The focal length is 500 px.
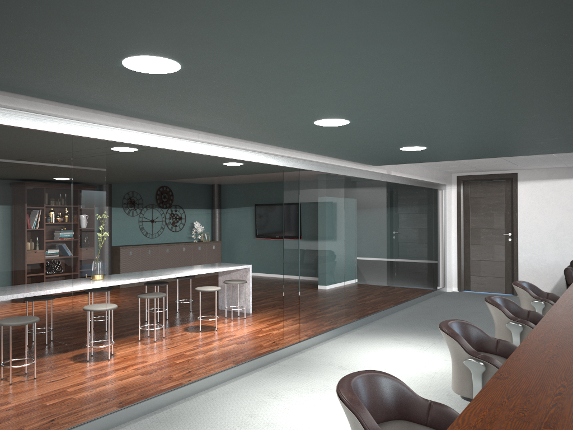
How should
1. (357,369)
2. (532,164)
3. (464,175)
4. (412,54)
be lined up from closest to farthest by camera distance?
(412,54)
(357,369)
(532,164)
(464,175)

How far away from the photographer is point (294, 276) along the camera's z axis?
5063 millimetres

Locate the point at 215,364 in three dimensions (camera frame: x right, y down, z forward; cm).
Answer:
(-66, 140, 464)

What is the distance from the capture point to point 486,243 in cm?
896

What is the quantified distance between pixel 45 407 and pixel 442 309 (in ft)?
19.1

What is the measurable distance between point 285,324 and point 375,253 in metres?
2.18

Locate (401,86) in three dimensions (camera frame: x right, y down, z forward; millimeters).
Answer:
(585, -653, 2524)

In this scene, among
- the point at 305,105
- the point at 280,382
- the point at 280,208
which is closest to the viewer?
the point at 305,105

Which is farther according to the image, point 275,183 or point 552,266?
point 275,183

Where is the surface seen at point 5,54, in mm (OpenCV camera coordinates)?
(-1139, -651, 2014)

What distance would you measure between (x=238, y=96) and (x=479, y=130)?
6.76 ft

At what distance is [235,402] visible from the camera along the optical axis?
368cm

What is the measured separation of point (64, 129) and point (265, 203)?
28.9ft

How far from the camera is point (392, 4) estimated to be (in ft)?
5.11

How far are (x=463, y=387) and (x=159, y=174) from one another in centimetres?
577

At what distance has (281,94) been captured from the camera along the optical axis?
269cm

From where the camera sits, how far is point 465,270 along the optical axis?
917 cm

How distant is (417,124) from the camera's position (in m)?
3.55

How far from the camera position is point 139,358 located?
4872 millimetres

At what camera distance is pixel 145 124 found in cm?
338

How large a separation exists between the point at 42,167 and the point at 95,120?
429 millimetres

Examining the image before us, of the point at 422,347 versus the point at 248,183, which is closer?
the point at 422,347

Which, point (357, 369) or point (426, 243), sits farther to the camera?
point (426, 243)
